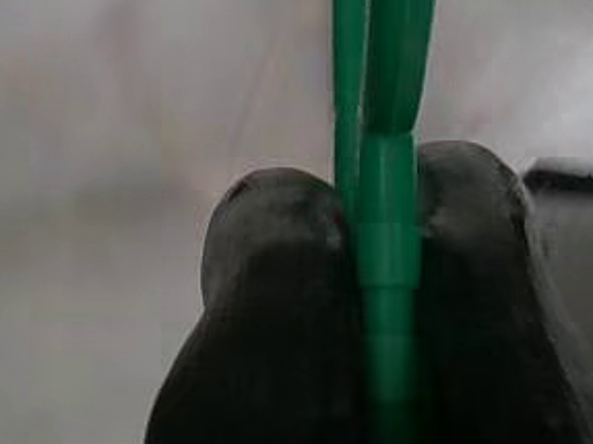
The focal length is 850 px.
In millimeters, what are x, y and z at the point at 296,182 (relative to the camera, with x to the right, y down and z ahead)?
(0, -4, 87)

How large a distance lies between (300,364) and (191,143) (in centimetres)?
62.9

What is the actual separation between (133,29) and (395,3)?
64.9 centimetres

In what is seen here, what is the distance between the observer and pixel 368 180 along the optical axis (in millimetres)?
77

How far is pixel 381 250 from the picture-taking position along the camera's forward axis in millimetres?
74

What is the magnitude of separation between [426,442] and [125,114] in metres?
0.661

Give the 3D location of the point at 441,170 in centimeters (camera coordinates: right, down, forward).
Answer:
(1.4, -0.5, 8.4)

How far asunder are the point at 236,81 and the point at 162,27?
0.078m

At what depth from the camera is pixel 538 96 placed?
2.169 ft

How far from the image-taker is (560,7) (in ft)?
2.140

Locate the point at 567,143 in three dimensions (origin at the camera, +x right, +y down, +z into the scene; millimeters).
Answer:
(216, -63, 668)

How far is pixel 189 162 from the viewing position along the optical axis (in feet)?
2.253

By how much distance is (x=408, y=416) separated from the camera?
0.068m

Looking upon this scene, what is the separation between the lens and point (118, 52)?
69.7 centimetres

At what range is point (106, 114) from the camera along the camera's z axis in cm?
70.9

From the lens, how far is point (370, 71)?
78 millimetres
